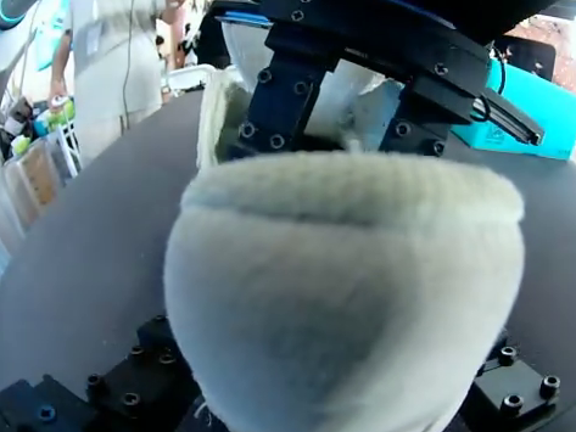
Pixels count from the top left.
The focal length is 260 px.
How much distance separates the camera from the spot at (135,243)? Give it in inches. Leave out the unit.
7.6
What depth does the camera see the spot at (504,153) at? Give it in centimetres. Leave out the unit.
28.4
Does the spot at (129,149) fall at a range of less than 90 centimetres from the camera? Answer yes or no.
yes
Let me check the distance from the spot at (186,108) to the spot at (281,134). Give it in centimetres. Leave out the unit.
56.7
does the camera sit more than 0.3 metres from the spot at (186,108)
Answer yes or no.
yes
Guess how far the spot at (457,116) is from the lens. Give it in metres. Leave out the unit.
0.061
